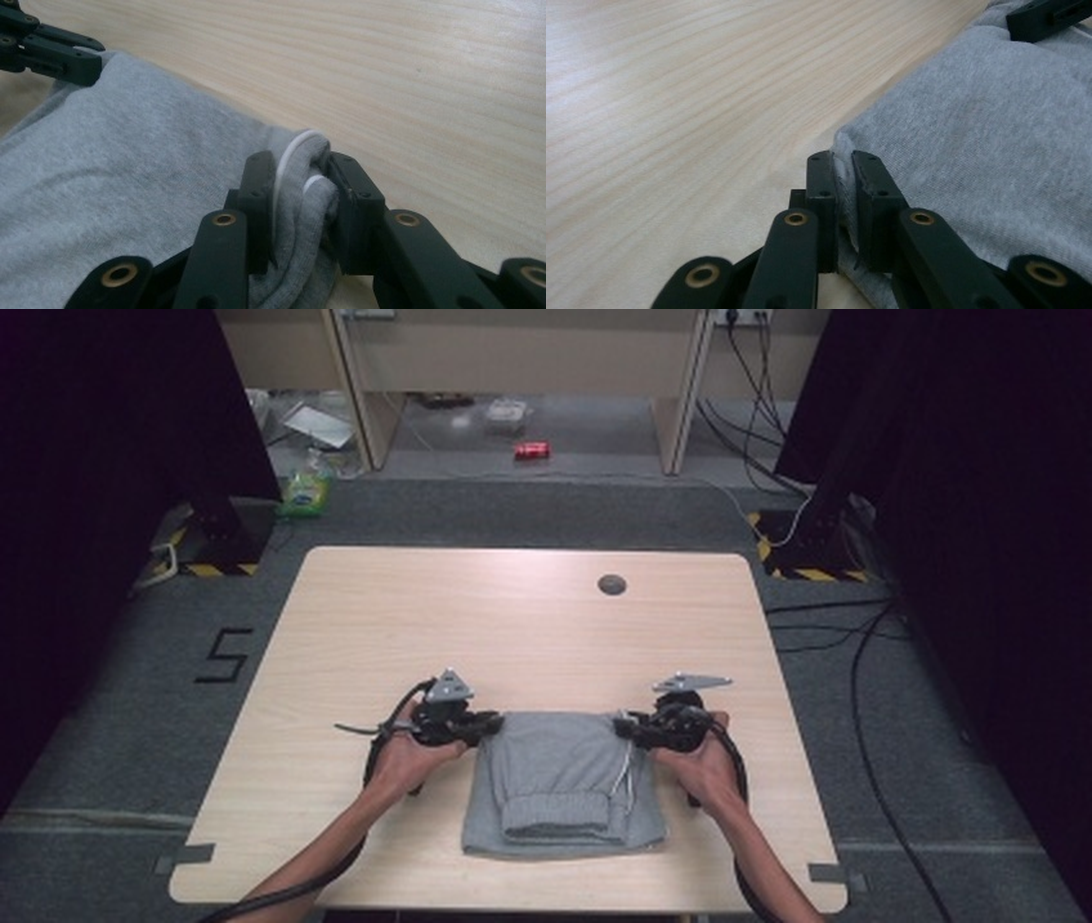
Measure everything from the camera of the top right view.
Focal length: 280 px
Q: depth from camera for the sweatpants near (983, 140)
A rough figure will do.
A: about 4 in
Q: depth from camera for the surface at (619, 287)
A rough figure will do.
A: about 4 in
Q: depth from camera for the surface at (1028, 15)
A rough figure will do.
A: about 7 in
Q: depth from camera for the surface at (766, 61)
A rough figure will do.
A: about 6 in
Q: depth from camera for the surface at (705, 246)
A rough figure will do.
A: about 4 in
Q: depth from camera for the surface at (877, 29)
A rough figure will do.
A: about 8 in
